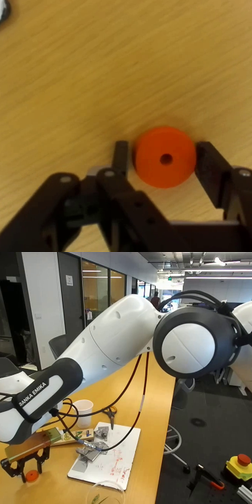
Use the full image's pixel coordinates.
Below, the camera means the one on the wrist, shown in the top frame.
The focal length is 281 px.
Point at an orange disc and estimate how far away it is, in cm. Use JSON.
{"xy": [163, 150], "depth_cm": 15.2}
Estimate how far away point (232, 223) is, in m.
0.097
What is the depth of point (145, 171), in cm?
15.4
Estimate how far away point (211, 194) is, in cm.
14.4
